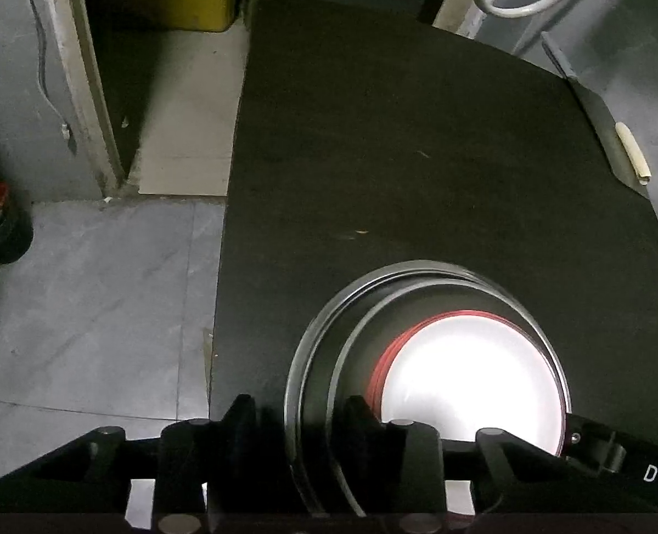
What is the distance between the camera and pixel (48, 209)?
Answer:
That's 98 cm.
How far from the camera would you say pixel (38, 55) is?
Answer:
Estimated at 58 cm.
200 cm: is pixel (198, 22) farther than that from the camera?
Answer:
no
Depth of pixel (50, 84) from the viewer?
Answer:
It's about 65 cm away.
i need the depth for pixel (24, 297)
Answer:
Roughly 86 cm from the viewpoint.
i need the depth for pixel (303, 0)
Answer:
About 38 cm from the camera.
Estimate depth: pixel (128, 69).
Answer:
125 cm.
